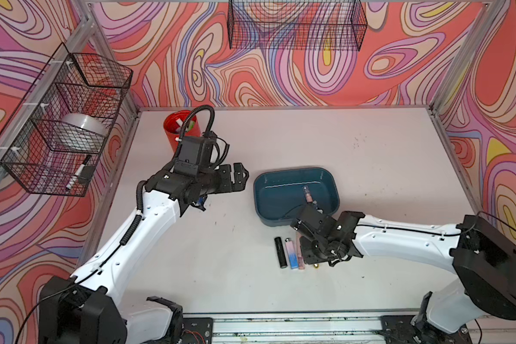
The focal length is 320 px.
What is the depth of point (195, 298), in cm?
83.5
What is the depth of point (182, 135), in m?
0.629
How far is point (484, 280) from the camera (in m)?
0.428
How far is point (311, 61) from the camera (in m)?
1.120
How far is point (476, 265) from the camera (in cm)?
43.3
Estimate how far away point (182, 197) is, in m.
0.557
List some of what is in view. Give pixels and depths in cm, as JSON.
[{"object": "black lipstick tube", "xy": [281, 256], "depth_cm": 85.8}, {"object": "aluminium base rail", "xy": [393, 340], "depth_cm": 71.8}]
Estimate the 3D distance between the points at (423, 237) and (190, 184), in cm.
40.3
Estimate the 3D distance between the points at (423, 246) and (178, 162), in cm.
45.6
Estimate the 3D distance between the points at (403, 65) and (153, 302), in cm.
105.0
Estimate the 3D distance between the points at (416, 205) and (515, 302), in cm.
55.5
